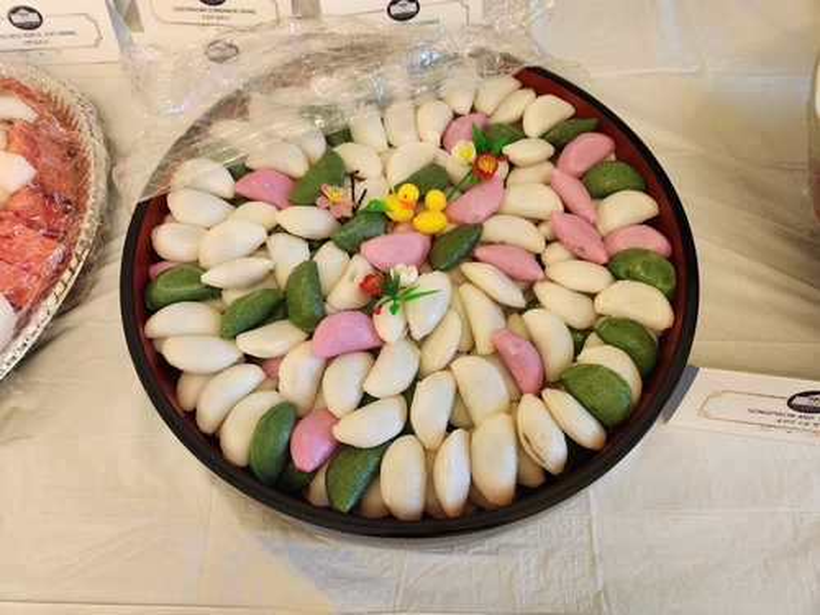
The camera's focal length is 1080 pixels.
estimated 3D distance, the decorative plastic flower at <392, 287> to the spot at <684, 482>	288 mm
farther from lens, the spot at <571, 453> or the spot at <17, 166>	The spot at <17, 166>
direct distance the spot at <571, 453>–the spot at <819, 514>	226 mm
